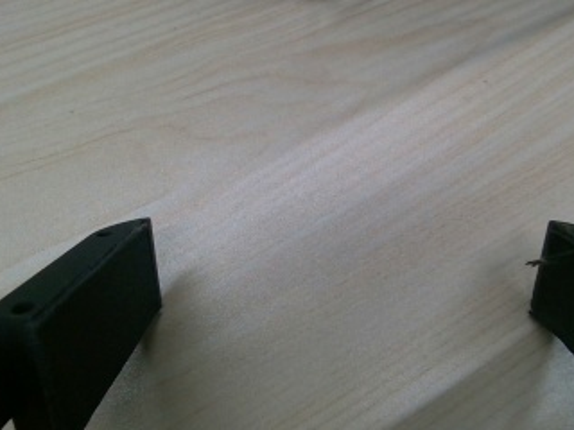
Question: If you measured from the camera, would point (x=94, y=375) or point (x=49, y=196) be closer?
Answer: Point (x=94, y=375).

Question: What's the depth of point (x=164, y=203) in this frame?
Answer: Roughly 11.6 centimetres.

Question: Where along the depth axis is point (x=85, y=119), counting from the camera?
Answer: Roughly 13.2 centimetres.

